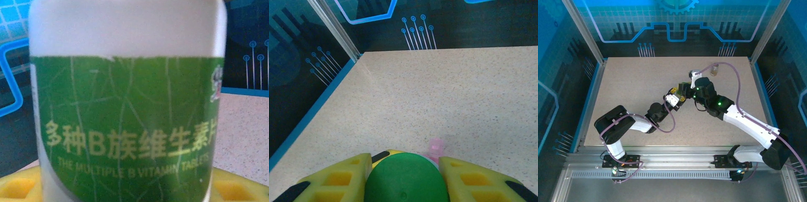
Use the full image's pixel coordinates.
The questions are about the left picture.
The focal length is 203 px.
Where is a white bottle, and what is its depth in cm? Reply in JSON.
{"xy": [127, 102], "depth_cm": 4.5}
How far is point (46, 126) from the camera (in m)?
0.051
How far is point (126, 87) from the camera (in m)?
0.044
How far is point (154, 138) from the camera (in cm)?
4.6
